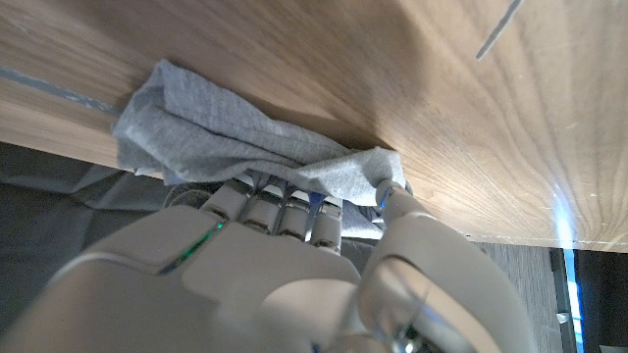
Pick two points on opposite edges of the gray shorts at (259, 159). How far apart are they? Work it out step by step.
True span ≈ 13.1 cm
Edge pixels: (126, 106), (372, 205)
Apparent span = √((372 − 126)² + (205 − 106)²) = 265 px
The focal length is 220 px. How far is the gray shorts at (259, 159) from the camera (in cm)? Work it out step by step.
Distance from the camera = focal length × true span / apparent span = 220 × 13.1 / 265 = 10.9 cm
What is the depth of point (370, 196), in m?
0.129
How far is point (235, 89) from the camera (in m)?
0.093
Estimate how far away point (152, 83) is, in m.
0.087
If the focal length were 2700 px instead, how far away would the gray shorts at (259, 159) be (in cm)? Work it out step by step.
Distance from the camera = focal length × true span / apparent span = 2700 × 13.1 / 265 = 133.5 cm
